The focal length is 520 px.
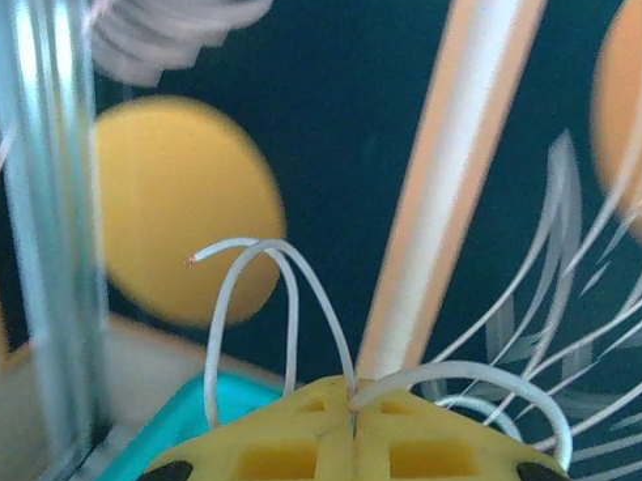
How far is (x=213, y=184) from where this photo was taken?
1.147 ft

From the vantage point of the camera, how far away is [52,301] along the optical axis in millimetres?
411

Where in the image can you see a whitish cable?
(289, 285)

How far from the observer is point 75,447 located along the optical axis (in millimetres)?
502

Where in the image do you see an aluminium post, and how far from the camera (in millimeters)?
[43, 165], 352 millimeters

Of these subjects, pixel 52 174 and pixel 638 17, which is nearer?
pixel 638 17

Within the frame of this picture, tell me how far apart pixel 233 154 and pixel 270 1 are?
0.097 meters

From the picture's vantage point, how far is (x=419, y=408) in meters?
0.080

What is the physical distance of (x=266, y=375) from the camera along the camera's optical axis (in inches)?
16.58

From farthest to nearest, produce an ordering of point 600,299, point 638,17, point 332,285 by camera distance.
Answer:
point 332,285
point 600,299
point 638,17

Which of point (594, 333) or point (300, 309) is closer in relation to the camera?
point (594, 333)

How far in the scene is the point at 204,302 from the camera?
40.5 cm

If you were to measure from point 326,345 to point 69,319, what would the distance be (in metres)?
0.211

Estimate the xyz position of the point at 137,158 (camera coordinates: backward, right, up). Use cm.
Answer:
(-36.0, -12.6, 5.7)

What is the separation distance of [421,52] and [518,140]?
0.229ft

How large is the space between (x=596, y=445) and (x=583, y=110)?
0.233m

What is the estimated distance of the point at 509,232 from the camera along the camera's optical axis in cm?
29.7

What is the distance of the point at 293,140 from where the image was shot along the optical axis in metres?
0.315

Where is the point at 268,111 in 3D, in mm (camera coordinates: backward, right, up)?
(-311, -31, 78)
